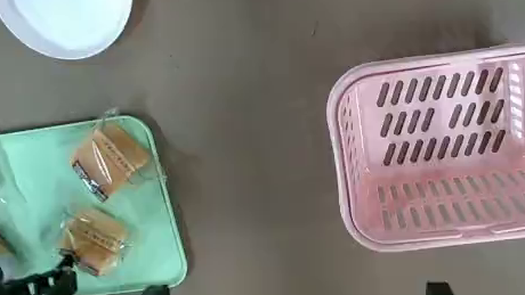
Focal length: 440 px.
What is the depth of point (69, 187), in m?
0.633
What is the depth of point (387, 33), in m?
0.556
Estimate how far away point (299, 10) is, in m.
0.554
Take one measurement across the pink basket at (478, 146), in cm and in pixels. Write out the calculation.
True span ≈ 19.6 cm
Edge pixels: (466, 53), (489, 240)
Span in the image = √((489 − 466)² + (240 − 53)²) = 188 px
